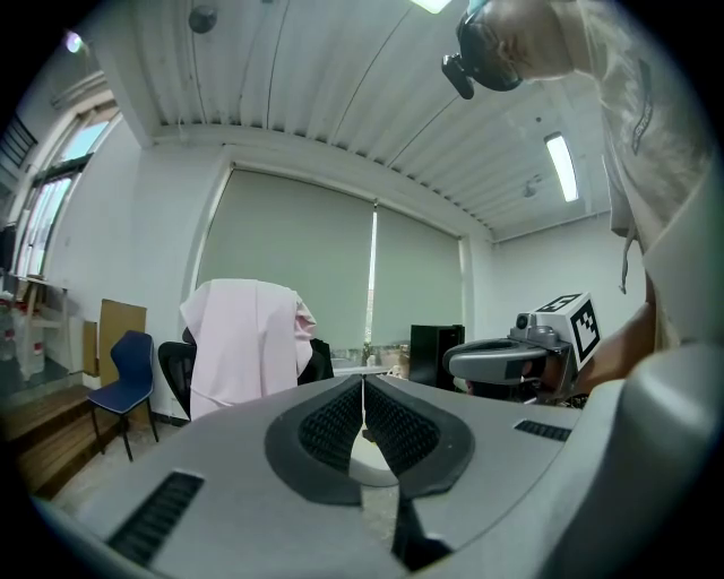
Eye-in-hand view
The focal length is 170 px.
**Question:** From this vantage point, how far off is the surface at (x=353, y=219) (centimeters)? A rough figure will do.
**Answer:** about 194 centimeters

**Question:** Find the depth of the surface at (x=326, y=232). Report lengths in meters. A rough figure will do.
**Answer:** about 1.78 meters

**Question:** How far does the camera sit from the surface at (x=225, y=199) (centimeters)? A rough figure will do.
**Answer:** about 135 centimeters

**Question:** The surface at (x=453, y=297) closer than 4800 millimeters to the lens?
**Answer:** yep

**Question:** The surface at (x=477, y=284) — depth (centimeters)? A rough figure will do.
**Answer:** about 257 centimeters

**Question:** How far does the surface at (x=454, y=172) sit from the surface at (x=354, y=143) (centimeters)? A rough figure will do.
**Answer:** about 129 centimeters

